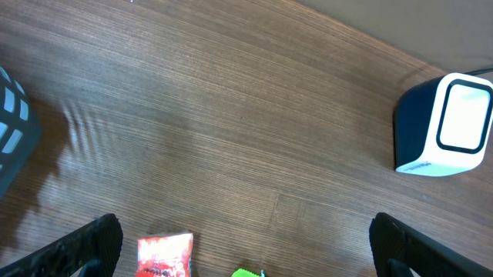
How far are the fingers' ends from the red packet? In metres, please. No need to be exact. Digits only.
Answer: 0.18
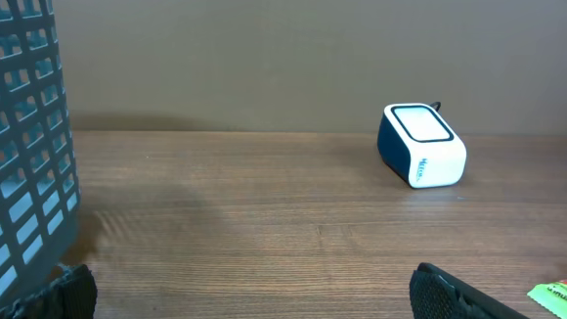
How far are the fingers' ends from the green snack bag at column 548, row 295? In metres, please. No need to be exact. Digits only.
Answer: 0.34
